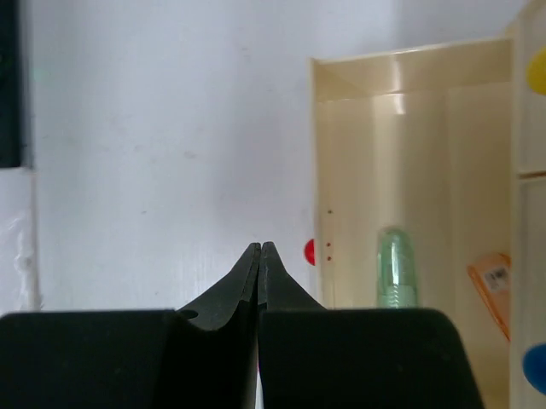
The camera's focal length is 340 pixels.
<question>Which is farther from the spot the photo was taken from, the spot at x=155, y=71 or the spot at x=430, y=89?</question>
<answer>the spot at x=155, y=71</answer>
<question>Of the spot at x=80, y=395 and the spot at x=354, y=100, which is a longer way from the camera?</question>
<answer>the spot at x=354, y=100</answer>
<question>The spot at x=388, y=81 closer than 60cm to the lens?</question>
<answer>yes</answer>
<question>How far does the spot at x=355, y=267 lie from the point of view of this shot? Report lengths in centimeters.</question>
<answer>approximately 25.5cm</answer>
